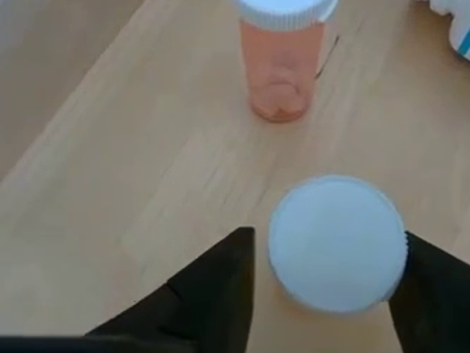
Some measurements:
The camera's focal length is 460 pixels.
Fingertips to the pink bottle at [281, 24], what's the distance? A rough figure will do. About 5 centimeters.
